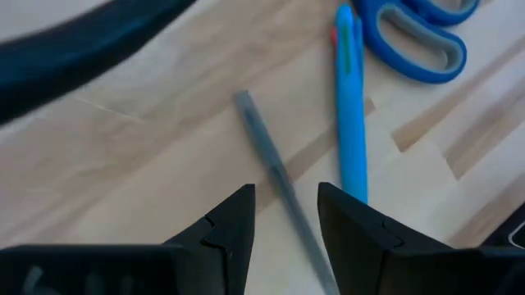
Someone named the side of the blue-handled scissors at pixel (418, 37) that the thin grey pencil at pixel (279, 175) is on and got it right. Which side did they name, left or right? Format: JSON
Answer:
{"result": "left"}
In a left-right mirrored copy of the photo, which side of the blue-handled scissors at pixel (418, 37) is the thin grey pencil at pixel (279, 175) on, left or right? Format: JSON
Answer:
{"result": "right"}
